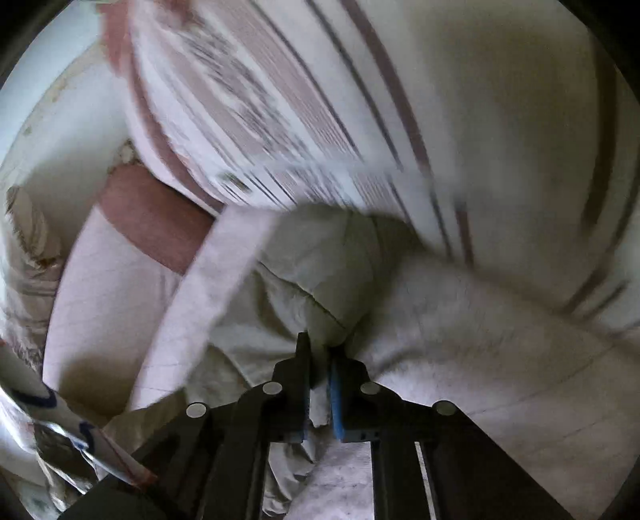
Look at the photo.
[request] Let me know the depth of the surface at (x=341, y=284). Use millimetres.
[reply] 136 millimetres.
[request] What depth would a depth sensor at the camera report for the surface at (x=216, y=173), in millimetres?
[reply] 246 millimetres.
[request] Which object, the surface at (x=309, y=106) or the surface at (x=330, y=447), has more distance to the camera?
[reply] The surface at (x=330, y=447).
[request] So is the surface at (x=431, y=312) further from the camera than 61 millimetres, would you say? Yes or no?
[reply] Yes.
